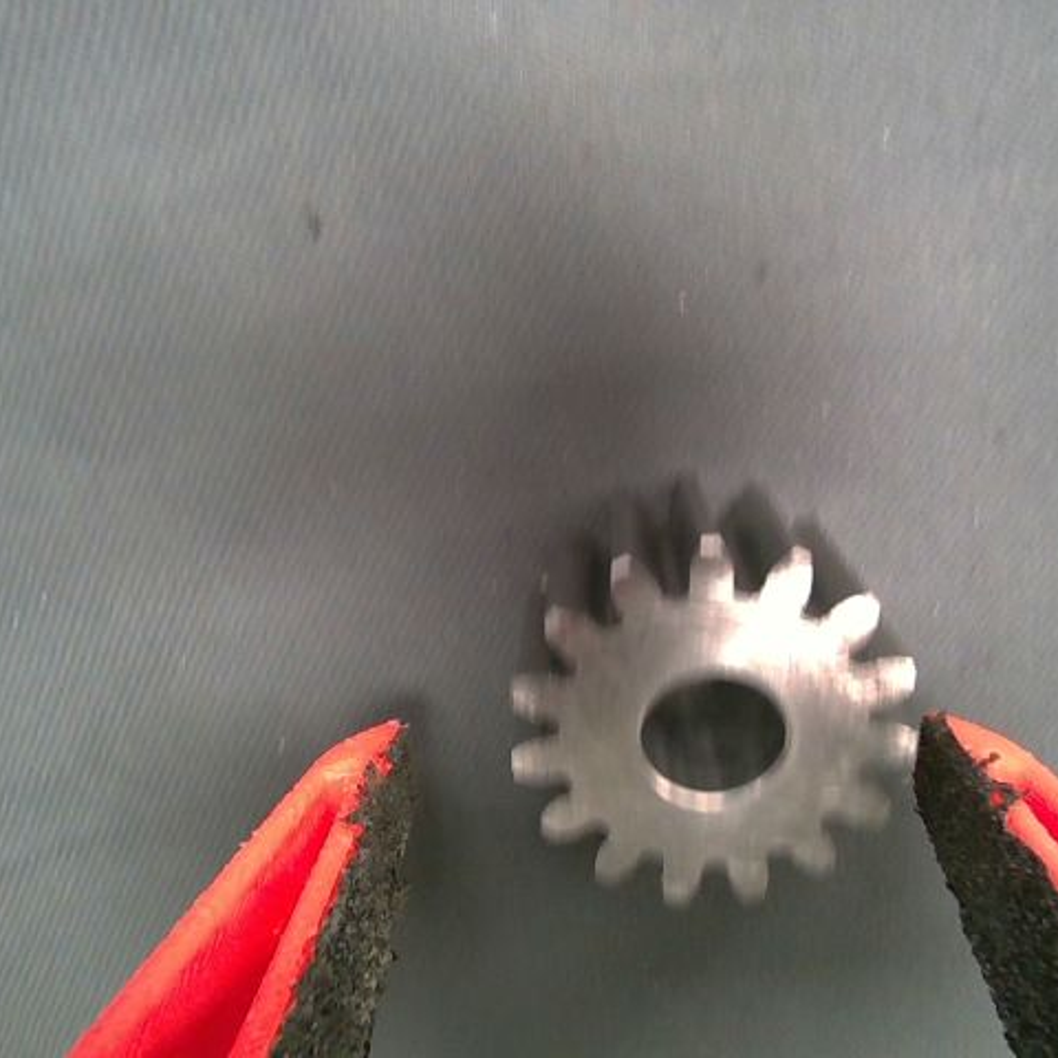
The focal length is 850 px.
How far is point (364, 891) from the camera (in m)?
0.080
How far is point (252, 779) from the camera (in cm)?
11.5
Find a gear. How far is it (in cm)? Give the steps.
Position in the image: (708, 633)
Edge pixels: (527, 719), (876, 719)
Span in the image = 876 - 527 = 349 px
Actual span ≈ 3.4 cm
Depth = focal length * actual span / span in the image = 850 * 3.4 / 349 = 8.3 cm
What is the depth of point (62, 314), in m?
0.097
